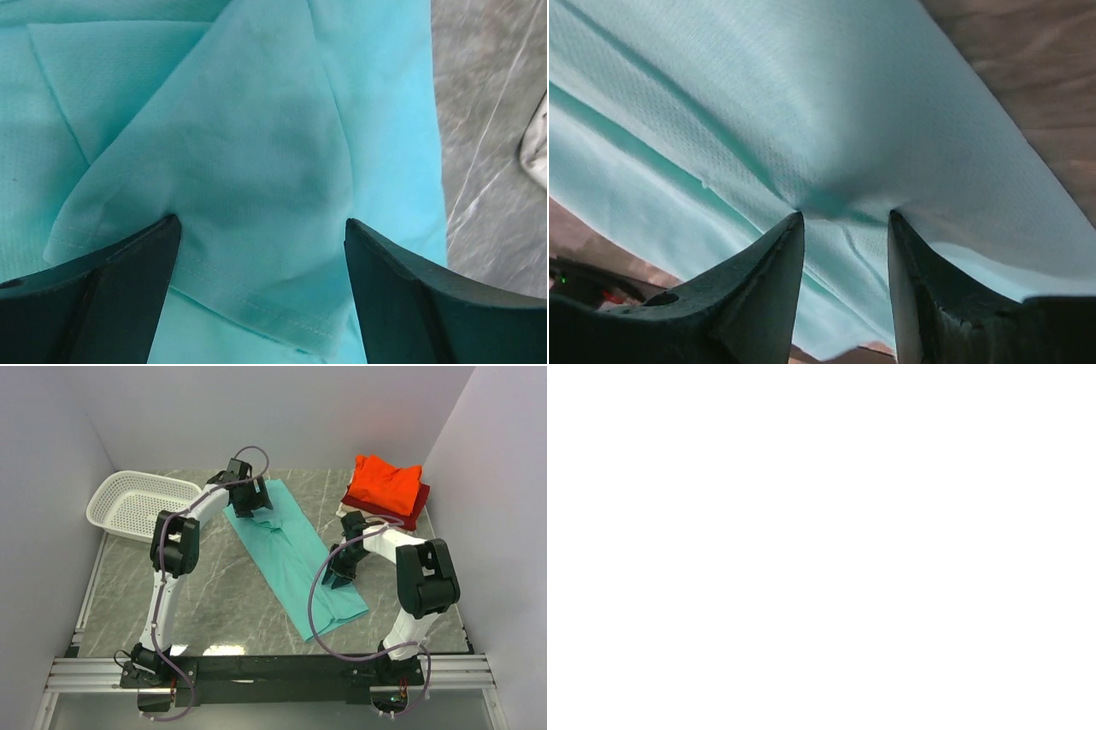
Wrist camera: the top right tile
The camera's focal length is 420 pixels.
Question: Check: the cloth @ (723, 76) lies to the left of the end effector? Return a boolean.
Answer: True

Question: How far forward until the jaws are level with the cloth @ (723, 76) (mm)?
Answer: 12mm

